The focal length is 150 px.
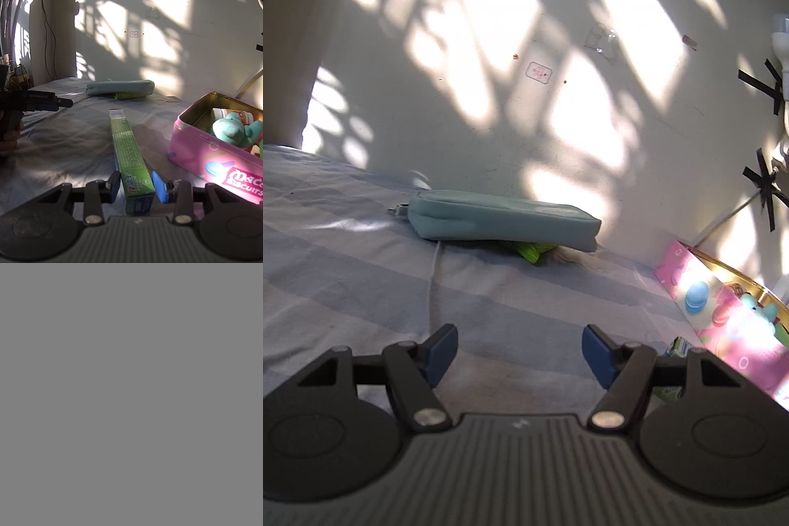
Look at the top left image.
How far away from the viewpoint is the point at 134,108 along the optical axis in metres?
0.404

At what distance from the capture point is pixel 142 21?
43.3 cm

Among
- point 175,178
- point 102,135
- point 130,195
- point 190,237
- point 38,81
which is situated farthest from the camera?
point 38,81

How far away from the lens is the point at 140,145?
0.266 meters

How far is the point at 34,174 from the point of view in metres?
0.197

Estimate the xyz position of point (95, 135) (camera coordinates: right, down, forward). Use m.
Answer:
(-0.070, 0.008, 0.289)

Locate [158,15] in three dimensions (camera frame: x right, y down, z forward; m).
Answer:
(0.082, -0.394, 0.394)

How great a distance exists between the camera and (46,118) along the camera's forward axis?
1.133 feet

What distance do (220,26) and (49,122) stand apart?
54.3cm

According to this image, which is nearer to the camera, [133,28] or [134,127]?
[134,127]

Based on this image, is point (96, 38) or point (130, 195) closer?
point (130, 195)

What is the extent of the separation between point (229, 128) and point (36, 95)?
335 mm

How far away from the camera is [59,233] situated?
0.044 metres

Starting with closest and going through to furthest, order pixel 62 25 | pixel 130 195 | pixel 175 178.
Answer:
pixel 130 195
pixel 175 178
pixel 62 25

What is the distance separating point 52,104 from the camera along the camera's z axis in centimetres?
24.7

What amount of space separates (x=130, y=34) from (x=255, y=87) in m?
0.467

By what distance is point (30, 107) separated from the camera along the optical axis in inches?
9.06

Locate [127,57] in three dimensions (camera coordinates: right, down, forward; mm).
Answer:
(-18, -285, 537)

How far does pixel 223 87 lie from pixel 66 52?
0.761 meters

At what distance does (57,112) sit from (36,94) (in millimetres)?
159

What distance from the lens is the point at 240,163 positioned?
0.151 m

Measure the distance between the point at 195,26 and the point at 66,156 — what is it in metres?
0.491

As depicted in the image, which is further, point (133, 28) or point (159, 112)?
point (133, 28)
